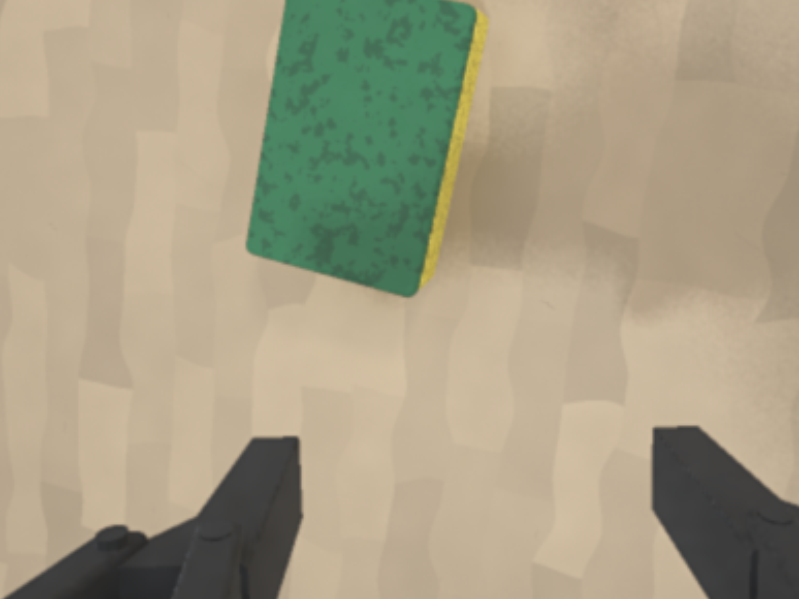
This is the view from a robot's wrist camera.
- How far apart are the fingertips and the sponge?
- About 10.5 cm.
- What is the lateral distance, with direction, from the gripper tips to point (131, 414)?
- Left: 12.3 cm.
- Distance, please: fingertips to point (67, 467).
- About 21.6 cm.
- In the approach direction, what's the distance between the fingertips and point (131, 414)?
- About 13.0 cm.
